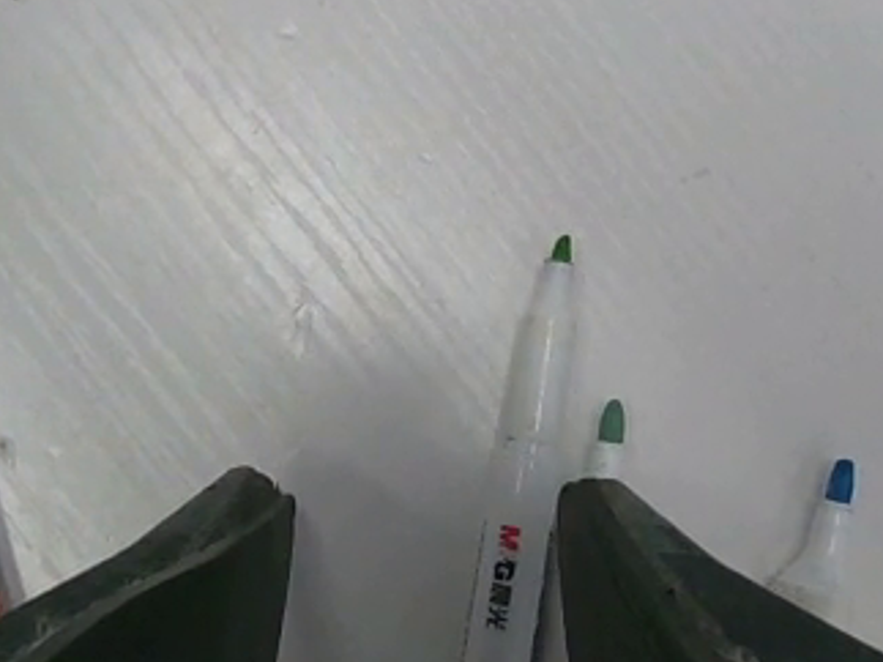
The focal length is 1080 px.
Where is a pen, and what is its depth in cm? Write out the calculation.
Location: (520, 482)
Edge pixels: (464, 628), (532, 639)
Size in the image = √((532 − 464)² + (639 − 628)²) = 69 px
True size ≈ 1.1 cm
Distance = focal length × true size / size in the image = 1080 × 1.1 / 69 = 17.2 cm
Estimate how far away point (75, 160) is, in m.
0.163
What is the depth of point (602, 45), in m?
0.170
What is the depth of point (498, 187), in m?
0.168
